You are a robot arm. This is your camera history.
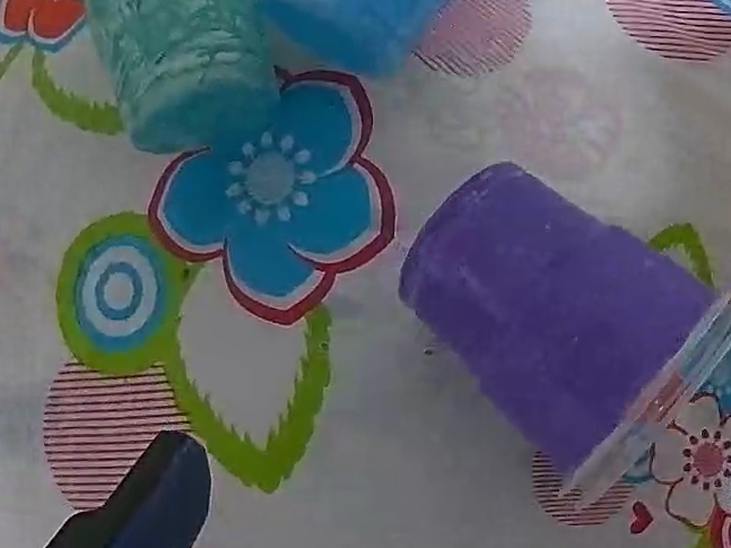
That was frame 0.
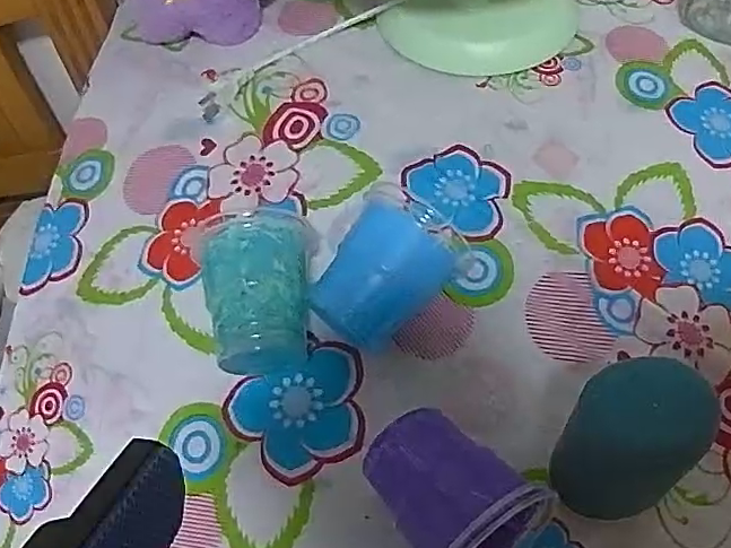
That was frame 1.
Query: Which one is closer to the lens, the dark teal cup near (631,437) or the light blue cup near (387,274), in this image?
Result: The dark teal cup.
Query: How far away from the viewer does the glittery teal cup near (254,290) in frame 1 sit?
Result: 368 millimeters.
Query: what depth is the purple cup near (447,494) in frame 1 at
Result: 302 millimeters.
